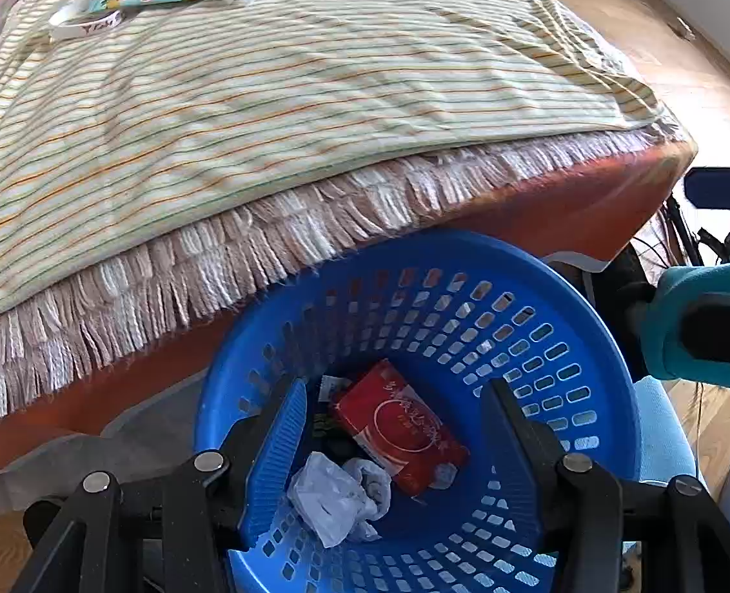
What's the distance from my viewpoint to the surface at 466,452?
40.8 centimetres.
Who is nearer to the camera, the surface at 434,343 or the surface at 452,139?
The surface at 452,139.
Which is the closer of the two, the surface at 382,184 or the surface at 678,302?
The surface at 382,184.
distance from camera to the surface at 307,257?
15.5 centimetres.
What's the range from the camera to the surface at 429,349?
37.8 centimetres.
